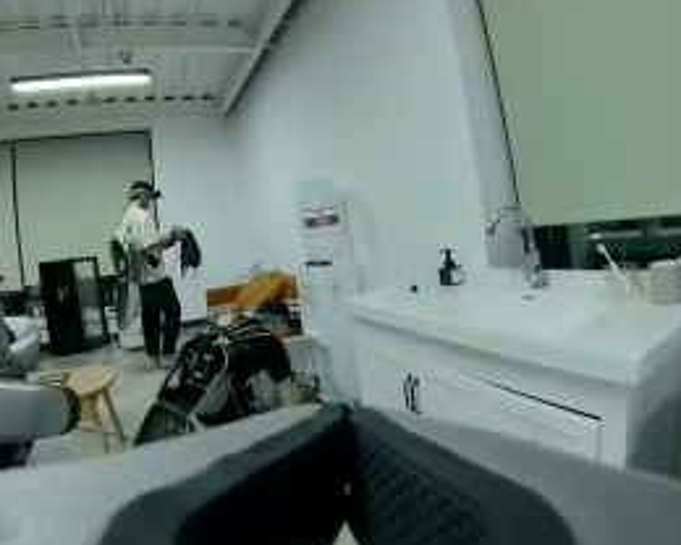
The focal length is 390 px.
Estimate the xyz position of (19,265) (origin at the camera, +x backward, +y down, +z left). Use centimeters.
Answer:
(-395.3, 2.9, 377.5)

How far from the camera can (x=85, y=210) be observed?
4191 millimetres

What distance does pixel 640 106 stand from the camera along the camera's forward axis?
3.171 feet

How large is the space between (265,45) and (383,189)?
2.110 m

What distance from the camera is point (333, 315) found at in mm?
2243

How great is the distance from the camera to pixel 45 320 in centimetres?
394.4

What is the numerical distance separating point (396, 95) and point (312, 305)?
1246 mm

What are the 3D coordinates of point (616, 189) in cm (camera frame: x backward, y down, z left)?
(-110.7, -24.3, -89.2)

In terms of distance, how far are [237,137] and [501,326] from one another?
4.532 meters

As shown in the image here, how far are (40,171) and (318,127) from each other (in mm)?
3663

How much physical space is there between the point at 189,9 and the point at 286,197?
5.887 feet

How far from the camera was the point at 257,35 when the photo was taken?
9.743 feet

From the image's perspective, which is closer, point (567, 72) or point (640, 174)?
point (640, 174)

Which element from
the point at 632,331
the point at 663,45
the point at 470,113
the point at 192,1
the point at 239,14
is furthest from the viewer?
the point at 239,14

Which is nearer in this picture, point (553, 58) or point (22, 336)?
point (553, 58)

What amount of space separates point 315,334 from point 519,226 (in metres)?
1.309

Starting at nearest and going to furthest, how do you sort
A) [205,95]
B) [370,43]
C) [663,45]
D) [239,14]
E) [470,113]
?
[663,45]
[470,113]
[370,43]
[239,14]
[205,95]

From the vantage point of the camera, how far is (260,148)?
3.909m

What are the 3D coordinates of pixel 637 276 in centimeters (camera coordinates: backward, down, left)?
(-88.7, 3.0, -76.2)

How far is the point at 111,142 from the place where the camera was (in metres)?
4.230

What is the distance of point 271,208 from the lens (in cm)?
388.8

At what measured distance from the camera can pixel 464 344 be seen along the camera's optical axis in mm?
899

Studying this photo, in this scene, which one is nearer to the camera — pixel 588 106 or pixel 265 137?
pixel 588 106
